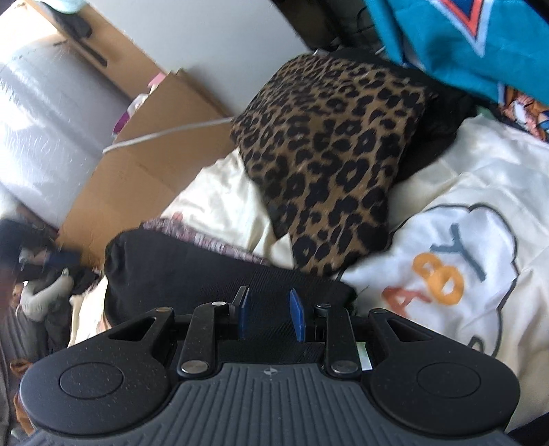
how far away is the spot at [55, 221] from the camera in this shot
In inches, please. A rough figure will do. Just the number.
27
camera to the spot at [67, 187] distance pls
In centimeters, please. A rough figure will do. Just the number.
59
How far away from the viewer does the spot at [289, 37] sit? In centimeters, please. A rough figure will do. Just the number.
36
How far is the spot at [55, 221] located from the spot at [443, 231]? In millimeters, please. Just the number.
1047
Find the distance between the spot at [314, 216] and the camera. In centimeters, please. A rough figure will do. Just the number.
23
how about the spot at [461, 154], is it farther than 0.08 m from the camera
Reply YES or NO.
YES
